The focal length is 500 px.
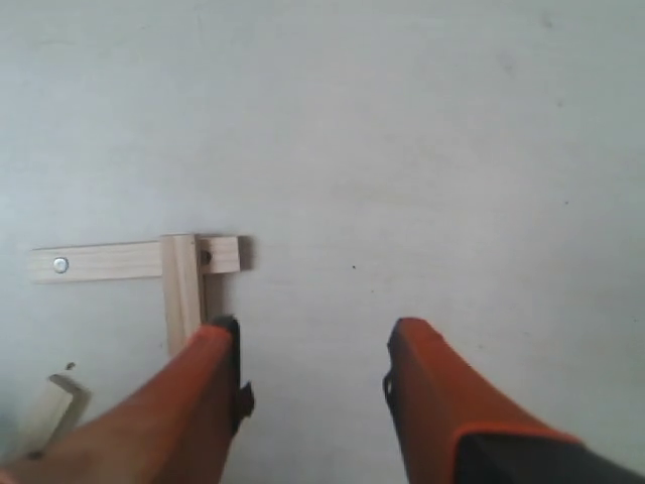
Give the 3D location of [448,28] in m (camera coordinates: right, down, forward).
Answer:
(0.061, -0.091, 0.237)

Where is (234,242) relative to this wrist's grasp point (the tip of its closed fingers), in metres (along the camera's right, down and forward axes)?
(-0.042, -0.021, 0.122)

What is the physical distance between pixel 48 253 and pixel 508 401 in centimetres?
24.4

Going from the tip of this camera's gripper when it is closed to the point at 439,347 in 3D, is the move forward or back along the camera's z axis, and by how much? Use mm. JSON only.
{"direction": "back", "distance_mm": 20}

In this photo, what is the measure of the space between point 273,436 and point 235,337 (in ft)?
0.537

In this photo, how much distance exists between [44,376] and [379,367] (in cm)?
17.2

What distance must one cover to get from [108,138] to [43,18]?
7.2 cm

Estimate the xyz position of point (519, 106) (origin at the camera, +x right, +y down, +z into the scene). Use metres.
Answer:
(0.093, -0.054, 0.234)

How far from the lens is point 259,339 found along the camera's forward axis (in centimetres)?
24.8

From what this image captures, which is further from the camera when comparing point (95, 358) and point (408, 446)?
point (95, 358)

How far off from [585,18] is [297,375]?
0.216m

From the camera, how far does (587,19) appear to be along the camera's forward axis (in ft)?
0.755

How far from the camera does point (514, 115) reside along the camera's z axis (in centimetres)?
23.4

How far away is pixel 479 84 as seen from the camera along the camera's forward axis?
23.6 centimetres

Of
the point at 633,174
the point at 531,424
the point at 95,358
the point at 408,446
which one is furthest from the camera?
the point at 95,358

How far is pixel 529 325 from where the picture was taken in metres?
0.235

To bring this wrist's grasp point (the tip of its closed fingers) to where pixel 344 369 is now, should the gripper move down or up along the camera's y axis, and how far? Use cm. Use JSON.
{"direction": "down", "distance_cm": 4.1}

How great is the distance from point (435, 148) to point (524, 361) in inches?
4.28

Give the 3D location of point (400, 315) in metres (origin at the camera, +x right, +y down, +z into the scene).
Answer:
(0.039, 0.046, 0.241)

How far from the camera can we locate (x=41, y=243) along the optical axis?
26.1cm

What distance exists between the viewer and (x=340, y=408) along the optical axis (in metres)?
0.245

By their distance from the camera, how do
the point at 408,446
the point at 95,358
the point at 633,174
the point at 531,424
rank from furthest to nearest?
the point at 95,358 > the point at 633,174 > the point at 408,446 > the point at 531,424

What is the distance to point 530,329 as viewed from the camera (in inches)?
9.25

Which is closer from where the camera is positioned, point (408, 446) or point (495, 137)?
point (408, 446)

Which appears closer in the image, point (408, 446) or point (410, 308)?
point (408, 446)

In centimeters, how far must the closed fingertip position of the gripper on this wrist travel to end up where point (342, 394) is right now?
13.6

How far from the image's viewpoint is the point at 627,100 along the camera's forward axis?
229mm
